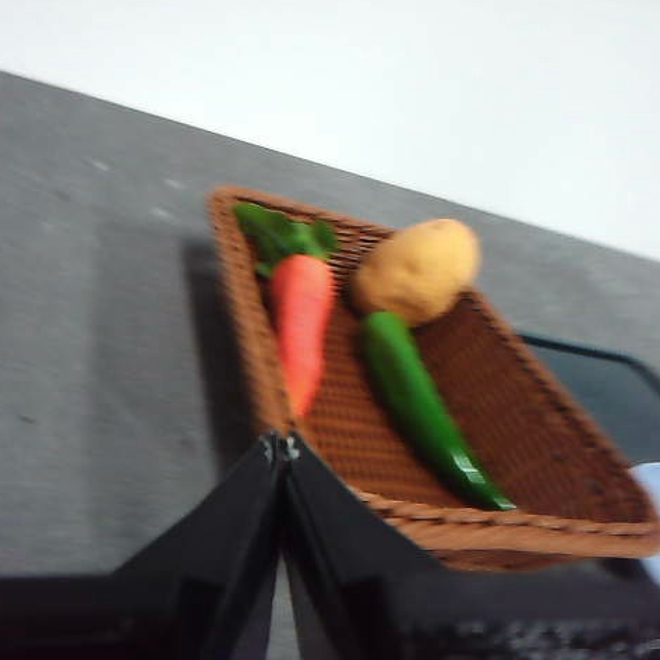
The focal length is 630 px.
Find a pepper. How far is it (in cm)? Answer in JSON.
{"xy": [405, 387], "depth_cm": 35.5}
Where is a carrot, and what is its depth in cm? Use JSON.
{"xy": [293, 249], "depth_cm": 42.8}
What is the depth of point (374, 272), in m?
0.43
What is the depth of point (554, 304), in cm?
66.7
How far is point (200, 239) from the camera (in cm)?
49.9
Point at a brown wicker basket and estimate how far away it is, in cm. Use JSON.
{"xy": [579, 498], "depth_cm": 31.6}
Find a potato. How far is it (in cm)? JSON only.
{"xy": [415, 275], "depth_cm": 41.6}
